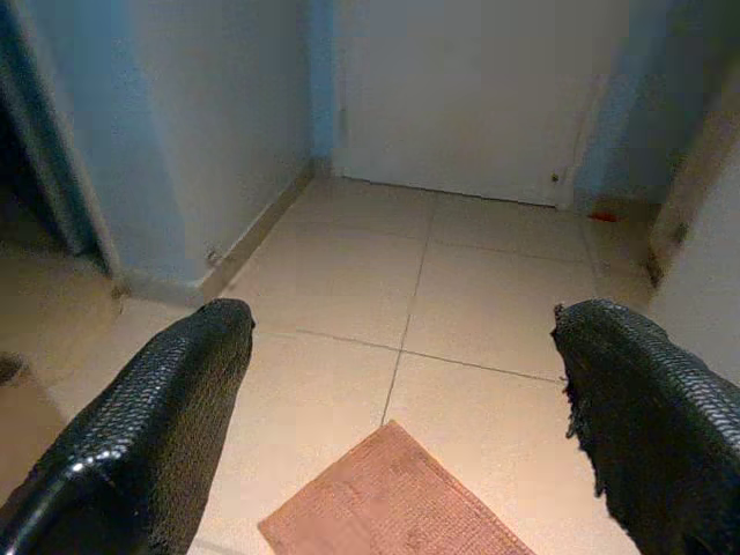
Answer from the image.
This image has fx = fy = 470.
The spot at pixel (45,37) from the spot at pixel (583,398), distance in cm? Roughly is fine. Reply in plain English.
The distance separating the spot at pixel (45,37) and the spot at pixel (583,398) is roughly 111 centimetres.
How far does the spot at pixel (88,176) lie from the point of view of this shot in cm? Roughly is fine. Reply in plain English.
The camera's distance to the spot at pixel (88,176) comes out to 102 centimetres.
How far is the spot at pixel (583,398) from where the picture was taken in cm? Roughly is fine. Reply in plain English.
The spot at pixel (583,398) is at a depth of 9 centimetres.
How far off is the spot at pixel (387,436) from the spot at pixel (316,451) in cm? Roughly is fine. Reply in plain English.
The real-world distance between the spot at pixel (316,451) and the spot at pixel (387,436) is approximately 14 centimetres.
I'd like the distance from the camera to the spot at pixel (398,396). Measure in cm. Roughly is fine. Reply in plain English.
Seen from the camera, the spot at pixel (398,396) lies at a depth of 99 centimetres.
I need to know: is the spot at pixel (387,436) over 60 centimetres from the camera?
Yes
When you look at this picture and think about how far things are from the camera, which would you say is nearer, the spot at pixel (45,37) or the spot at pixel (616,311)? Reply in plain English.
Of the spot at pixel (45,37) and the spot at pixel (616,311), the camera is closer to the spot at pixel (616,311).
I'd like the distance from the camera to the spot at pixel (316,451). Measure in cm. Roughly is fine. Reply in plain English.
The camera sees the spot at pixel (316,451) at a depth of 90 centimetres.
